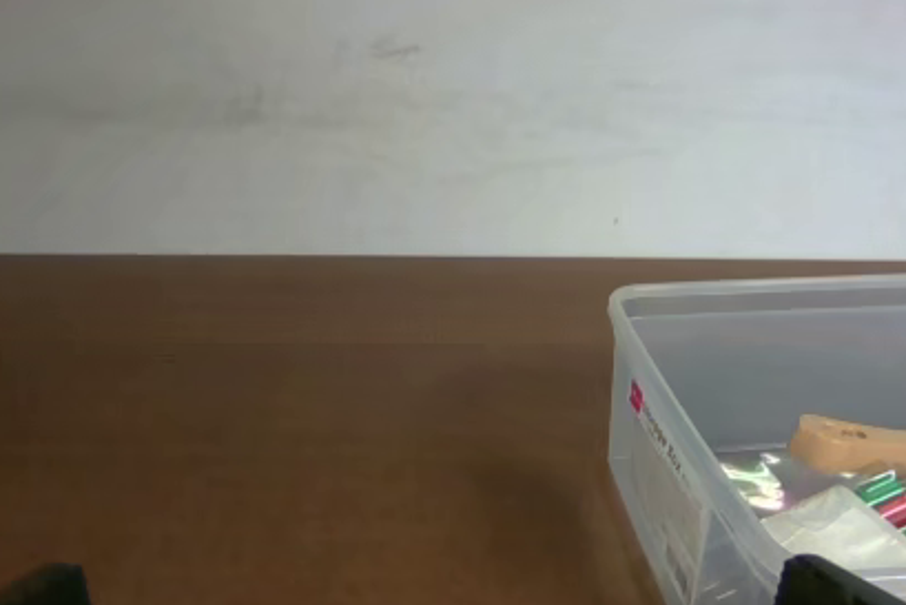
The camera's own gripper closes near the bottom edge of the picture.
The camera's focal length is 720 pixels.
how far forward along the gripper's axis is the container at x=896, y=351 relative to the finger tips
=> 26.4 centimeters
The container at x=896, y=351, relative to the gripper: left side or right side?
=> right
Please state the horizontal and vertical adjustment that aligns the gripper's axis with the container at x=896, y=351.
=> 24.0 centimeters right / 9.6 centimeters down
